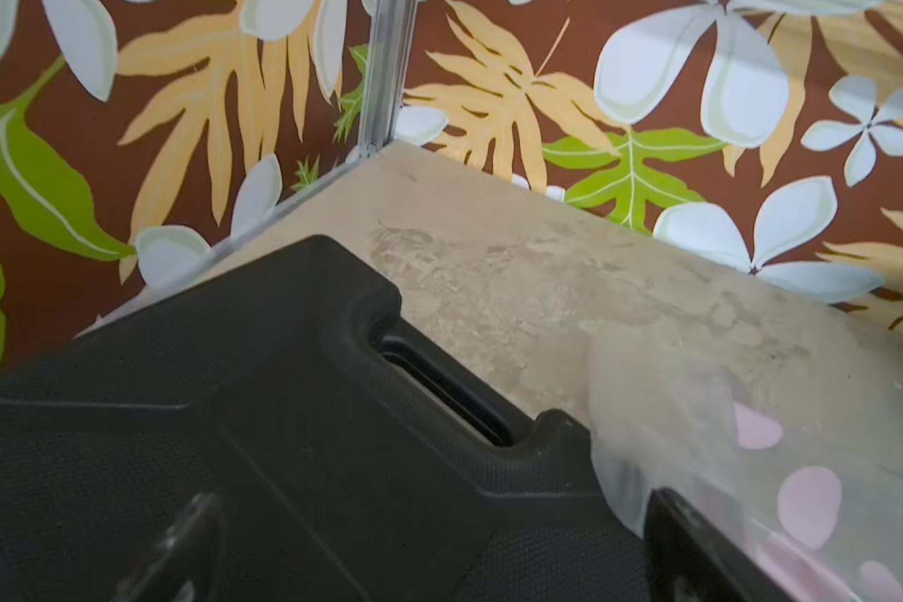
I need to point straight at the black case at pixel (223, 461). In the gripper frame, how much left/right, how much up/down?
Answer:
Left: 7.4 centimeters / down: 4.4 centimeters
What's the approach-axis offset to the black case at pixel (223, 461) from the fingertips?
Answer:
5.0 centimeters
